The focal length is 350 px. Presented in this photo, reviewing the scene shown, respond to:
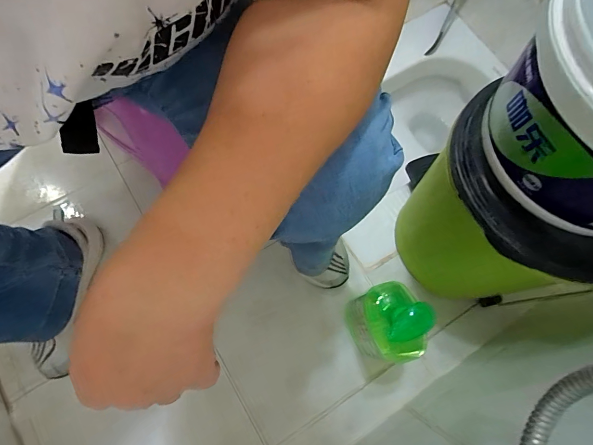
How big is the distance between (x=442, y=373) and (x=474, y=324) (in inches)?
4.54

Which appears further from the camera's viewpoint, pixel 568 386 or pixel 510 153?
pixel 510 153

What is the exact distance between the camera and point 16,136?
187 mm

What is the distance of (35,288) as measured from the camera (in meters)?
0.49

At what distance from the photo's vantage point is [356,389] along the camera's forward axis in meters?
0.61

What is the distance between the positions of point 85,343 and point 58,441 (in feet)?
1.92

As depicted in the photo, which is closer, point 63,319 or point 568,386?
point 568,386

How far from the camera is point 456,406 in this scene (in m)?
0.54

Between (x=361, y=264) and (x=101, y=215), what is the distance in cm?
51.7

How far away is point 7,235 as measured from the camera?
0.47m

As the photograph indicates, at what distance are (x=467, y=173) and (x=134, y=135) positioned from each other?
1.635ft

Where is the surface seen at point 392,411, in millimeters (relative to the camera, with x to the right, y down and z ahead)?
(159, 313, 577)

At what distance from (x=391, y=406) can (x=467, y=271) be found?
0.29 metres

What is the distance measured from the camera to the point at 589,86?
0.25m

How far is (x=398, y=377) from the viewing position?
2.031ft

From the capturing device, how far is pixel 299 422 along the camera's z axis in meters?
0.59

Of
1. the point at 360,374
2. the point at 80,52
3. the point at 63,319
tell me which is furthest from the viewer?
the point at 360,374

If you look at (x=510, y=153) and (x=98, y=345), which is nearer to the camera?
(x=98, y=345)

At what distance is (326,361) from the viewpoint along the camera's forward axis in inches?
24.97

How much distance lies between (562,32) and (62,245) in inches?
26.33

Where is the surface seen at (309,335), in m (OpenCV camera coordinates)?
(0.025, 0.211, 0.651)

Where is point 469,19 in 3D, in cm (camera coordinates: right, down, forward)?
(44.2, -52.0, 89.3)

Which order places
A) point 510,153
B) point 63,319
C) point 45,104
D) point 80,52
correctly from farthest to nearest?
point 63,319
point 510,153
point 45,104
point 80,52
